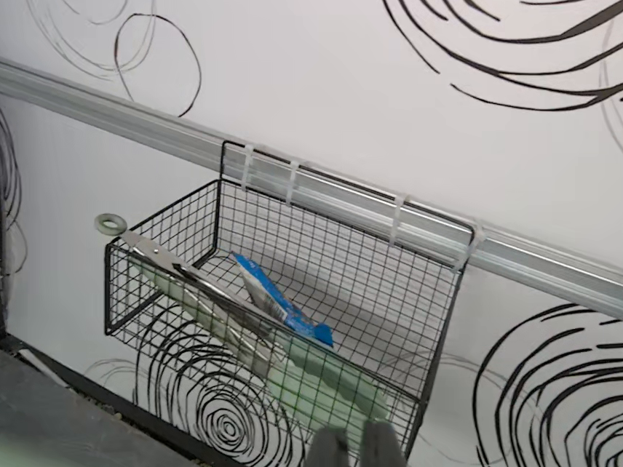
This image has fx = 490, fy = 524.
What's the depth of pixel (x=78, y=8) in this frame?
569 mm
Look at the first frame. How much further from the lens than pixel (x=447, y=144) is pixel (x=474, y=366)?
90 mm
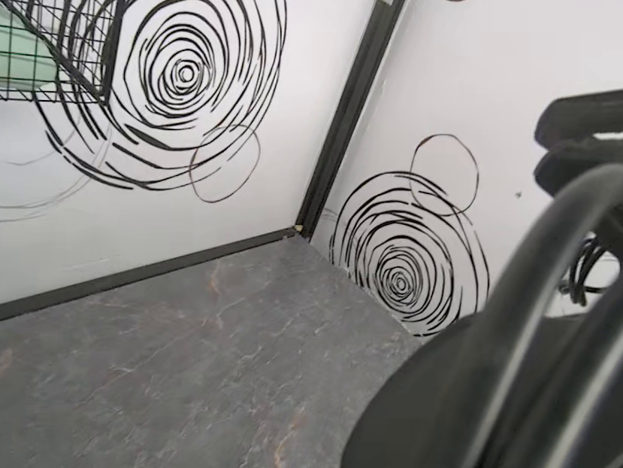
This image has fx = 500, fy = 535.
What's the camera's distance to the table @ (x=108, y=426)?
494 mm
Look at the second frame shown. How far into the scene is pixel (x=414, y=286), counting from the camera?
845 mm
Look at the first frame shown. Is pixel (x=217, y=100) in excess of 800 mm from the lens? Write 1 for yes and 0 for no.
0
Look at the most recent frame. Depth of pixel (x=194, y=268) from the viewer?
732 mm
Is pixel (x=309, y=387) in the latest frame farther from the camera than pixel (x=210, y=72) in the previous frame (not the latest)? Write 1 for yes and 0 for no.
1
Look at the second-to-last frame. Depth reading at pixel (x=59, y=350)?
835 mm
